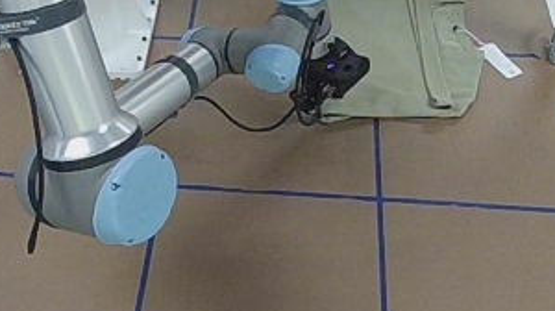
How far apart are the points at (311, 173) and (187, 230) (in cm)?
25.8
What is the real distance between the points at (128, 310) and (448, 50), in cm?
86.9
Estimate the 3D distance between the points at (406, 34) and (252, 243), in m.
0.626
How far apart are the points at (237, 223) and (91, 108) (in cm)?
51.7
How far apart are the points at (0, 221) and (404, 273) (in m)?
0.703
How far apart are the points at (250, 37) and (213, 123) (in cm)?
31.7
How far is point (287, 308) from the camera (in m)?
1.112
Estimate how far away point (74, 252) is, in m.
1.164
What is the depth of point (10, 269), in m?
1.151
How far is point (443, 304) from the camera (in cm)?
111.6
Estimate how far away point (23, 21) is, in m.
0.668
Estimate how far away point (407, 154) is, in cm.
130.0
